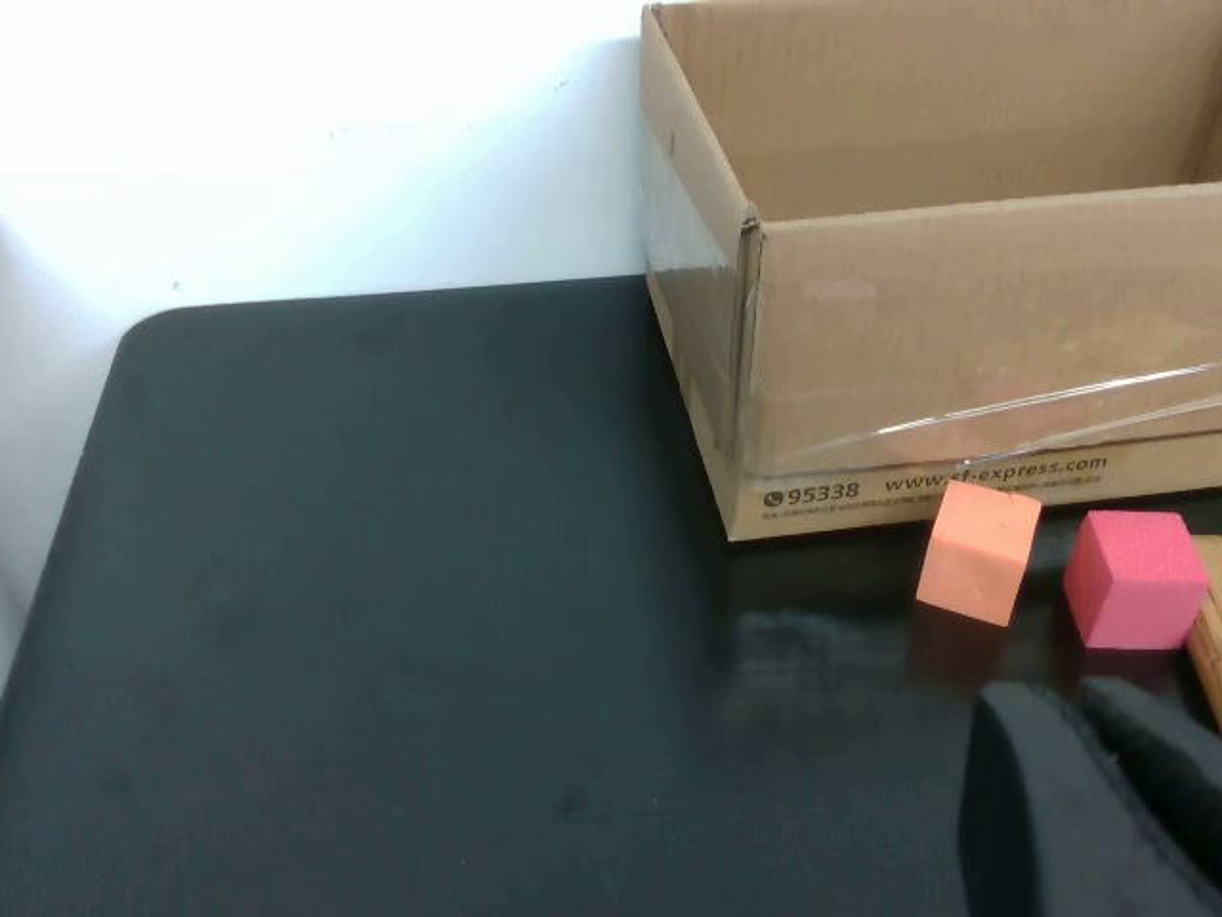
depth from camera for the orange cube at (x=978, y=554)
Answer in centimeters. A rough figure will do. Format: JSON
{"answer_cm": 43}
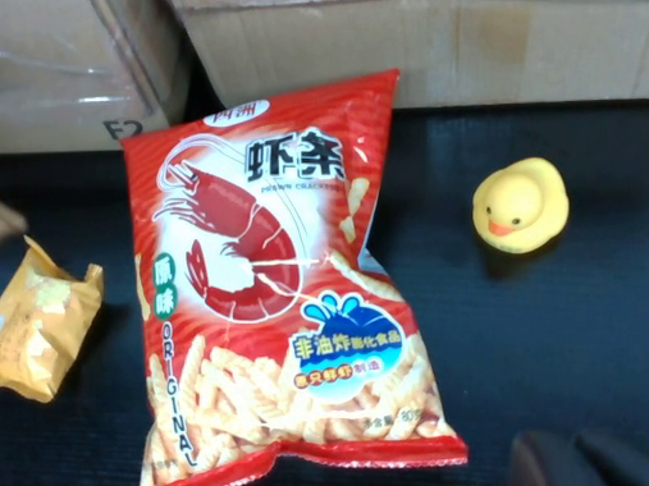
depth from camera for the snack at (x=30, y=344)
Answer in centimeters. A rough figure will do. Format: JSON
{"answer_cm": 43}
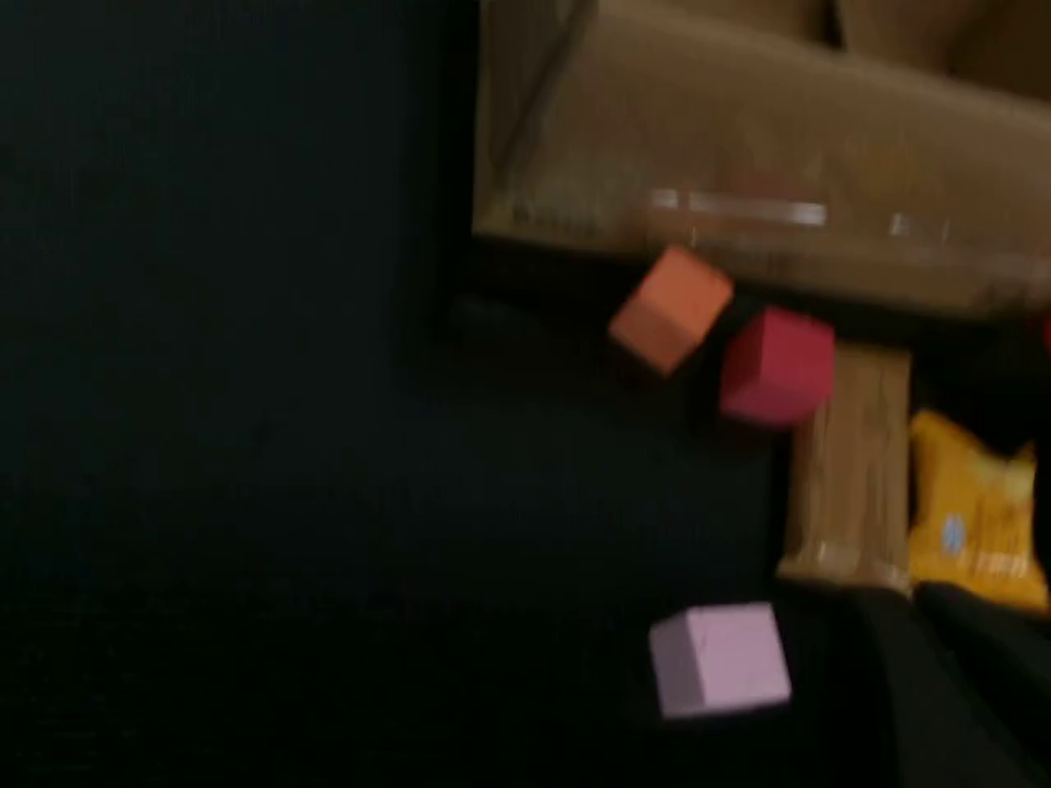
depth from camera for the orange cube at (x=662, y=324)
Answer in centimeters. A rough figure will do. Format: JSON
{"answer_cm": 43}
